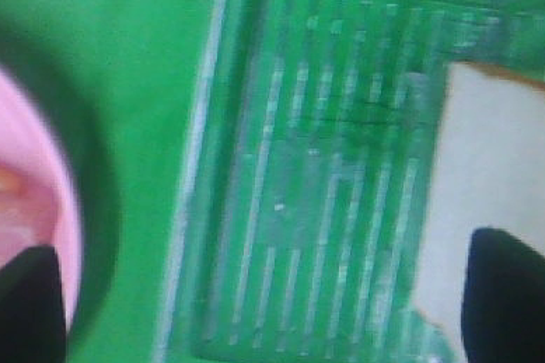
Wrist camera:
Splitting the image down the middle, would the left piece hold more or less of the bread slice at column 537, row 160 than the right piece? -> Less.
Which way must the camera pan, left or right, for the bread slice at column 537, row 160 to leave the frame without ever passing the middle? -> Left.
